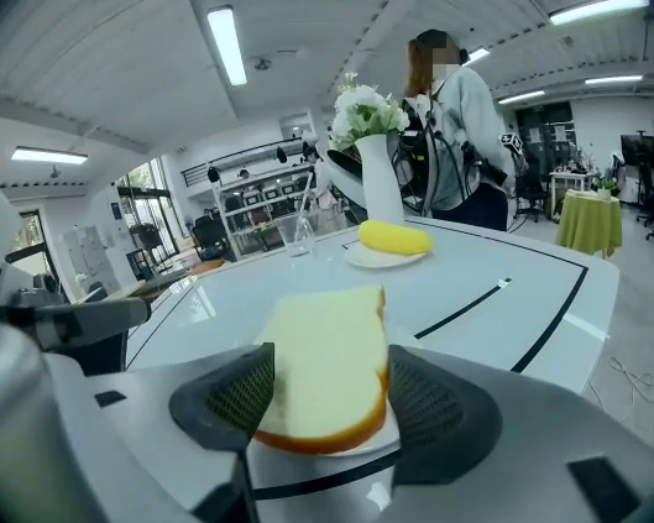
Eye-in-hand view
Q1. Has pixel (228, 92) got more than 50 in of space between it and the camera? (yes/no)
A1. Yes

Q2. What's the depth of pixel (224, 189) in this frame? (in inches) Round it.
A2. 111 in

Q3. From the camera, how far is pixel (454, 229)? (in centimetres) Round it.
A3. 37 cm

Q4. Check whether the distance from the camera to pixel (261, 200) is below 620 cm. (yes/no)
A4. Yes

